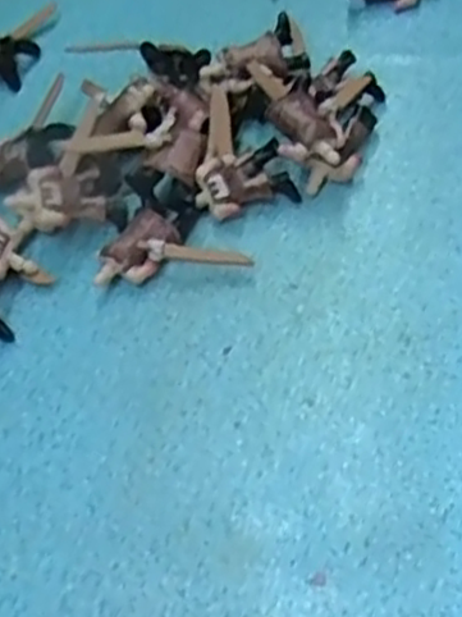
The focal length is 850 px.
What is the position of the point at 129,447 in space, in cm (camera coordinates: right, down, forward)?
(-4.5, 6.3, 39.6)

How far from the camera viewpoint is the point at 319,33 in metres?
0.54

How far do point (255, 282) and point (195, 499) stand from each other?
0.12 metres

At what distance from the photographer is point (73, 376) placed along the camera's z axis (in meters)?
0.42

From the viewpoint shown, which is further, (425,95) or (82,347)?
(425,95)

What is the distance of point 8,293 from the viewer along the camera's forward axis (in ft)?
1.50

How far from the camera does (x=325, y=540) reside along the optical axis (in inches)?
13.87

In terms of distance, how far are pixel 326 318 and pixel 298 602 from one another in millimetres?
137

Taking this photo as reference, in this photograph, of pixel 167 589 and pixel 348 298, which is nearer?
pixel 167 589

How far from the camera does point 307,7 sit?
0.55m

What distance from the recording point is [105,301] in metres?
0.44

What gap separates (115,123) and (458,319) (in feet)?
0.70

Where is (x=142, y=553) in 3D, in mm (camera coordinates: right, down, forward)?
(-36, 102, 367)

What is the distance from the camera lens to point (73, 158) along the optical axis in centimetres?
45.6

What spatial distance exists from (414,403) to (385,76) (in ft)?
0.71

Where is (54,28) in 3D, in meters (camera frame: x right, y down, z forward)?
(-0.116, -0.186, 0.574)

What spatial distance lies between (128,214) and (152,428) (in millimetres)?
123

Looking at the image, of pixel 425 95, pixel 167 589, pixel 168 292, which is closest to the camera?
pixel 167 589

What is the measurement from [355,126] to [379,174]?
3.0 cm

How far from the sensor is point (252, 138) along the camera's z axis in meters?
0.49

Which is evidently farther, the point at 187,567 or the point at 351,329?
the point at 351,329

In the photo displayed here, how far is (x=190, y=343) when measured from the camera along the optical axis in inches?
16.68

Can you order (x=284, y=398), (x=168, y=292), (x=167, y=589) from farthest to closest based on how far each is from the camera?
1. (x=168, y=292)
2. (x=284, y=398)
3. (x=167, y=589)
